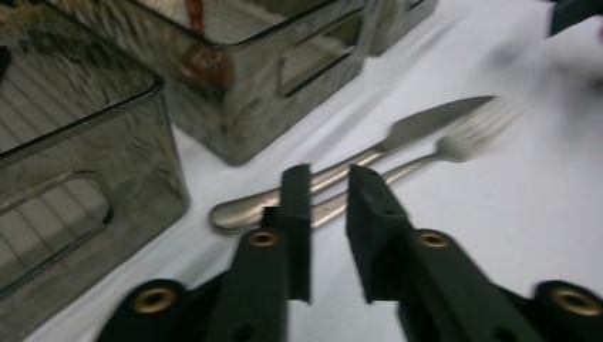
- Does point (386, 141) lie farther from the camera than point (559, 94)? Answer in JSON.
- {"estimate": false}
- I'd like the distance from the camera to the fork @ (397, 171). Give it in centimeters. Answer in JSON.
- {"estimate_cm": 19.4}
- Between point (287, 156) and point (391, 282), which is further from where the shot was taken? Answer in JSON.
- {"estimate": "point (287, 156)"}
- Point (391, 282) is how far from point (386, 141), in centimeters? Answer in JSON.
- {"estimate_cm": 14.2}
